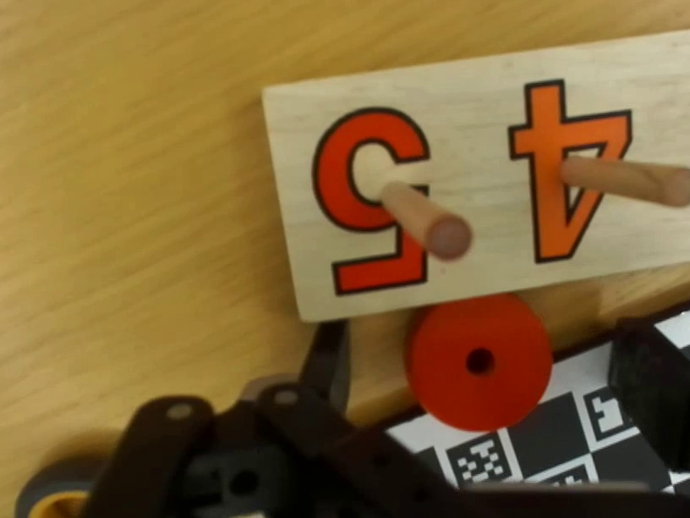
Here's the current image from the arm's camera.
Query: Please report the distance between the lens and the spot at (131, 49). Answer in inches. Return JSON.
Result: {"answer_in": 5.3}
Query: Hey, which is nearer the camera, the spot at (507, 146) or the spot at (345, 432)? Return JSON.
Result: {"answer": "spot at (345, 432)"}
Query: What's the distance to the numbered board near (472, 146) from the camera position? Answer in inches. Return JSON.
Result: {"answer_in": 5.3}
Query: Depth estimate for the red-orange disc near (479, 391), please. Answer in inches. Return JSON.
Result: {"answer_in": 6.0}
